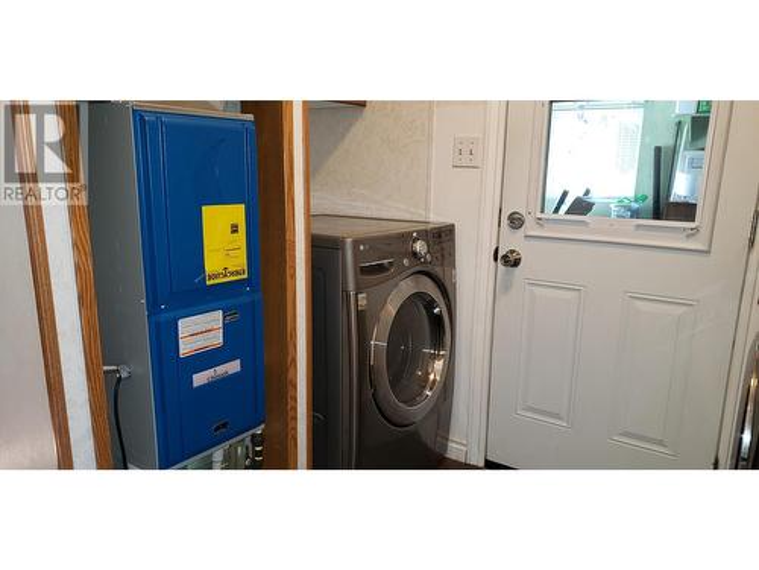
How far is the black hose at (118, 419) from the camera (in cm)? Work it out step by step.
Endpoints: (117, 369), (122, 468)
Actual size ≈ 23.5 cm
Size in the image = √((122 − 117)² + (468 − 369)²) = 99 px
Focal length ≈ 530 px
Distance from the camera = focal length × actual size / size in the image = 530 × 23.5 / 99 = 125.8 cm
